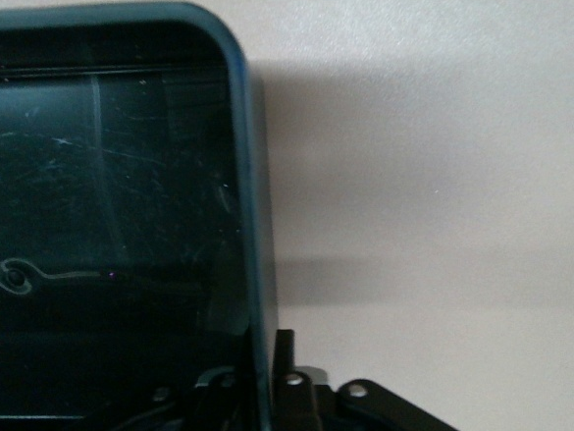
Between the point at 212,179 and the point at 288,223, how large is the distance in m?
0.04

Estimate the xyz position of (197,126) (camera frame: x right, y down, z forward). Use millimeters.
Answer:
(-43, -43, 182)

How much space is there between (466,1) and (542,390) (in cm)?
21.1

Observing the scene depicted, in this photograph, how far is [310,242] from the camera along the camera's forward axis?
0.19 meters

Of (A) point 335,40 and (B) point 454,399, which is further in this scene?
(B) point 454,399

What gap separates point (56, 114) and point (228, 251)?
0.11m

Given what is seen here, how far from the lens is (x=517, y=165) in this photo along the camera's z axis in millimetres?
171

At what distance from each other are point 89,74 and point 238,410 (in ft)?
0.52

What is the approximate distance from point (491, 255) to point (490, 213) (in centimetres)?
2.3

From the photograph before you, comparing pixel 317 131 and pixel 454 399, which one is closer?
pixel 317 131

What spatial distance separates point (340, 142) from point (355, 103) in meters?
0.02

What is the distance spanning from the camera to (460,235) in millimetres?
185

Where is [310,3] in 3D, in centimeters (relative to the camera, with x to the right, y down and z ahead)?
(1.0, -8.7, 15.4)

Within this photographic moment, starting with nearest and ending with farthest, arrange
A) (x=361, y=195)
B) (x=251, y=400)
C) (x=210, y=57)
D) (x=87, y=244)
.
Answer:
(x=251, y=400)
(x=210, y=57)
(x=361, y=195)
(x=87, y=244)

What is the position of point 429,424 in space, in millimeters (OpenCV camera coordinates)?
(36, 53, 94)

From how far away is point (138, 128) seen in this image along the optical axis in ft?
0.60

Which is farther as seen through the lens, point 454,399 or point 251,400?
point 454,399

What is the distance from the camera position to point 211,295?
210 mm

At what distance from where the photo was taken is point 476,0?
14.9 centimetres

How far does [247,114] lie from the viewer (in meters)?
0.09

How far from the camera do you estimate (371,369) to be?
0.22 meters

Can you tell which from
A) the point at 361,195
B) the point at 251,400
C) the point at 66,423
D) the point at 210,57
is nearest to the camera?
the point at 251,400

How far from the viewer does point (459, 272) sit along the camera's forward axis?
192 millimetres
